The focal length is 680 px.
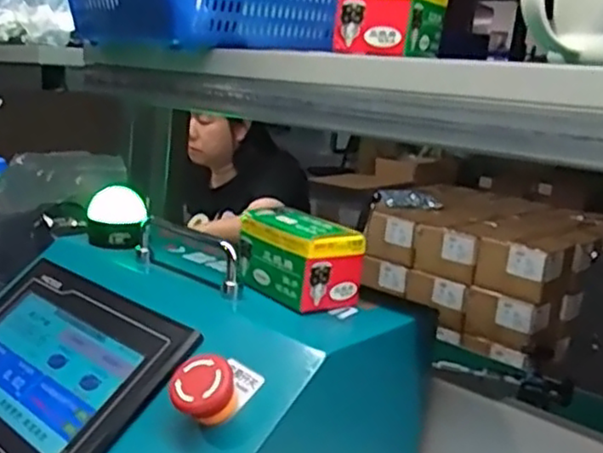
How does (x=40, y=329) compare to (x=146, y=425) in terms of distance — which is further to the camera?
(x=40, y=329)

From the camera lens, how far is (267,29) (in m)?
0.538

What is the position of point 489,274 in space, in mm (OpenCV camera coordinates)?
(554, 144, 2160)

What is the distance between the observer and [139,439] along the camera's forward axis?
397mm

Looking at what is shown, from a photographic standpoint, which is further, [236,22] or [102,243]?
[102,243]

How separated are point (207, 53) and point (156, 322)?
0.207 meters

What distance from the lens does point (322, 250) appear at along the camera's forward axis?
454 mm

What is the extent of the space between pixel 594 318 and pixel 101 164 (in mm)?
1810

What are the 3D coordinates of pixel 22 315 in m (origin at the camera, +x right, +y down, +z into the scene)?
(-0.217, 0.070, 0.509)

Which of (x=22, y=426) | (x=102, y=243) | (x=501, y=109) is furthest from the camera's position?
(x=102, y=243)

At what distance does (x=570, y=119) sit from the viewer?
363 mm

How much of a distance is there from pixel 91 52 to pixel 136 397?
0.337 metres

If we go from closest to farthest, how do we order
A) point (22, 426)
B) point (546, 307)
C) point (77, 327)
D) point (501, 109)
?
point (501, 109), point (22, 426), point (77, 327), point (546, 307)

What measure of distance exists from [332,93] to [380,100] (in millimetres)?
37

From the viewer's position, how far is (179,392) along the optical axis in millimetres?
378

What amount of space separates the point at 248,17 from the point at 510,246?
1719 mm

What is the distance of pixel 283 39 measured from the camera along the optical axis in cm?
55.3

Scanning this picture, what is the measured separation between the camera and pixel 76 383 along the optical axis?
44.0cm

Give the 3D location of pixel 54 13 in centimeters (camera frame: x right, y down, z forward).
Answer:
(-33.8, -29.4, 90.5)

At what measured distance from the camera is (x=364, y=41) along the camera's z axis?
0.467 meters

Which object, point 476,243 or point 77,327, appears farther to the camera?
point 476,243

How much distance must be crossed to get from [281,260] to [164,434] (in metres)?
0.142

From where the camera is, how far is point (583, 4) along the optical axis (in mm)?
434
